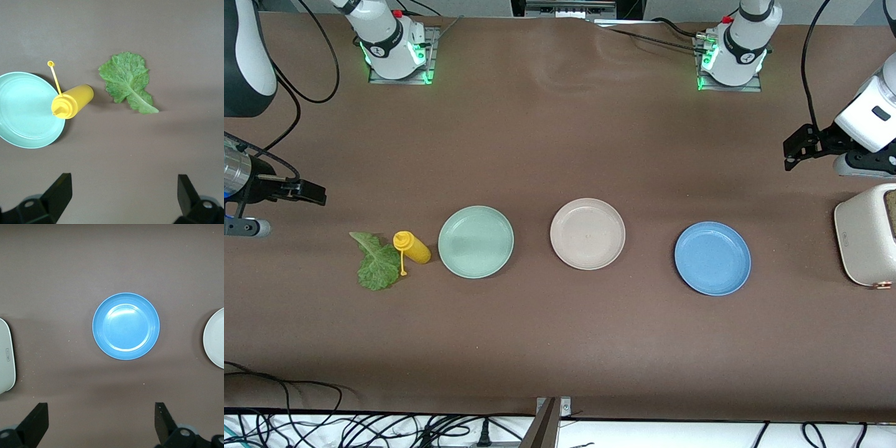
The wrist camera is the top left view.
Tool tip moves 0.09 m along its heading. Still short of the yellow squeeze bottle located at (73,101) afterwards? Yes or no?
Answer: Yes
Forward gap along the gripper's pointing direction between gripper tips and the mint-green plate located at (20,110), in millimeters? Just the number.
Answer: 309
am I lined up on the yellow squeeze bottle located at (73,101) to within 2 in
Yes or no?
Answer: No
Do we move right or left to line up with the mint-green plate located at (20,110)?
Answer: left
